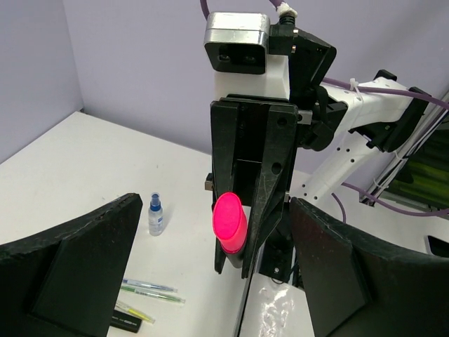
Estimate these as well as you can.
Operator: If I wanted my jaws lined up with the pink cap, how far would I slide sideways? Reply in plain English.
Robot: To be in line with the pink cap, the fingertips should slide 0.3 inches to the right.
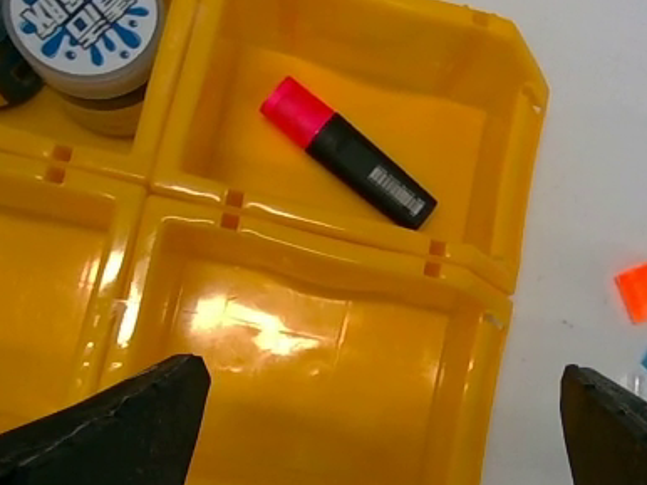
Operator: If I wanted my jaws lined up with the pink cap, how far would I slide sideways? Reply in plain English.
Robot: To be in line with the pink cap, the fingertips should slide 2.1 inches to the left.
